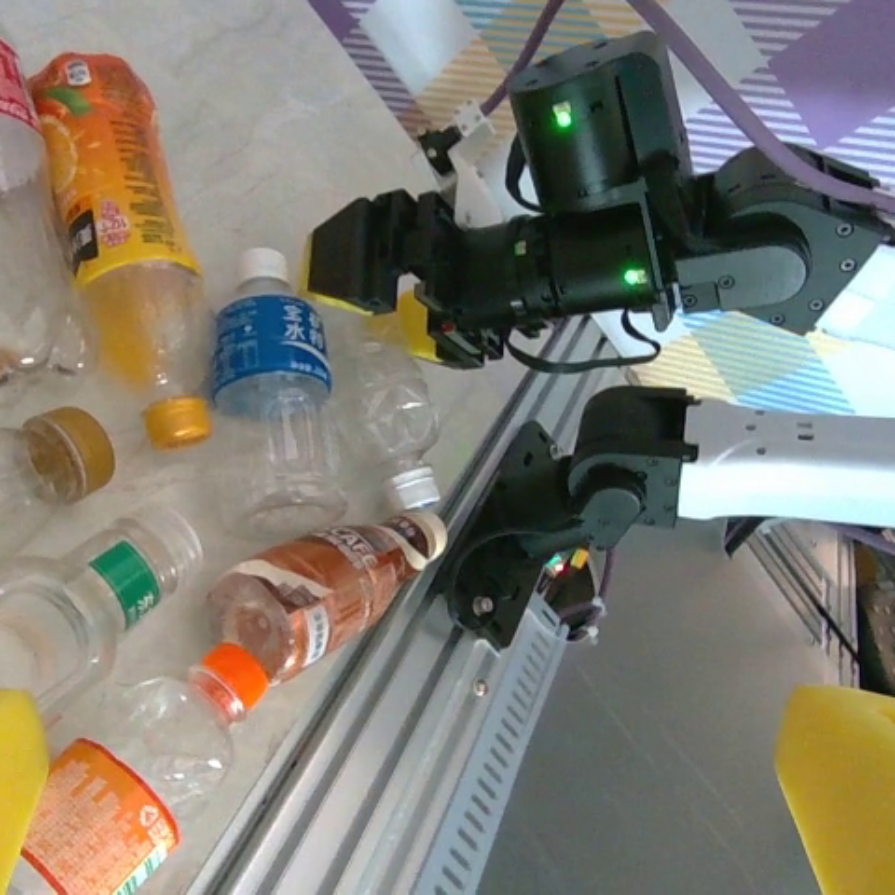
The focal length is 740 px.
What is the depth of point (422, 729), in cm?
42.5
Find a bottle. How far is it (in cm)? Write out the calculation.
Position in the image: (138, 278)
Opposite edges: (76, 55), (184, 444)
Size in the image = √((184 − 76)² + (444 − 55)²) = 404 px
Real size ≈ 20.3 cm
Depth = focal length × real size ÷ size in the image = 740 × 20.3 ÷ 404 = 37.2 cm
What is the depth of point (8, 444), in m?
0.302
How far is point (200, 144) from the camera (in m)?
0.481
